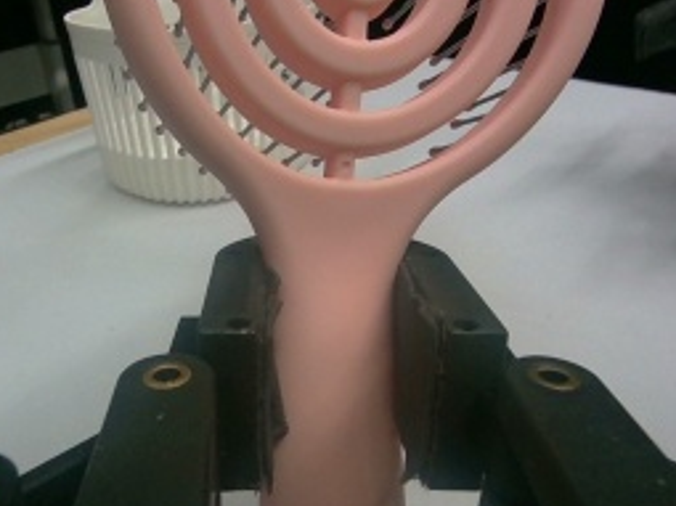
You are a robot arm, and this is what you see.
- Let me know the depth of the spot at x=425, y=189.
- About 9.3 centimeters
- Tell me the distance from the viewpoint to the spot at x=645, y=258.
- About 30.4 centimeters
- From the viewpoint of this shot, is the spot at x=72, y=361 under 10 centimeters away?
- No
- If I'm looking through this camera, how far away is the spot at x=605, y=160?
- About 40.3 centimeters
- Tell me the distance from the camera to the spot at x=338, y=411.
- About 9.2 centimeters
